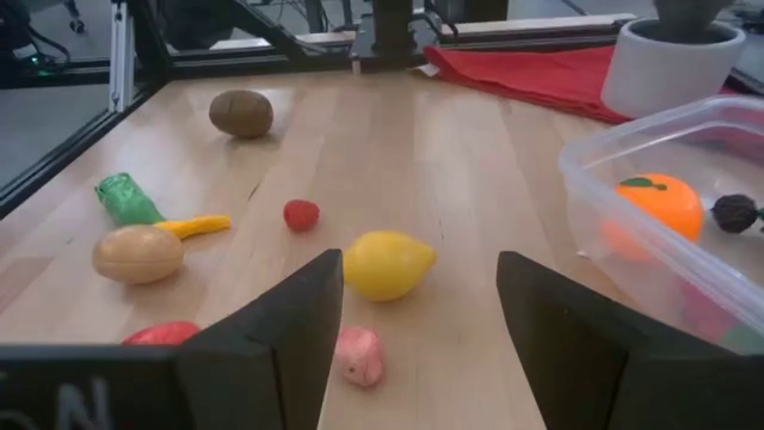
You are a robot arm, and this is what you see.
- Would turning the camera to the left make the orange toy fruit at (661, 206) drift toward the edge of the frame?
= yes
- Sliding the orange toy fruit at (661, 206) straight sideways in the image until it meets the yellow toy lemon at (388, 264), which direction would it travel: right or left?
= left
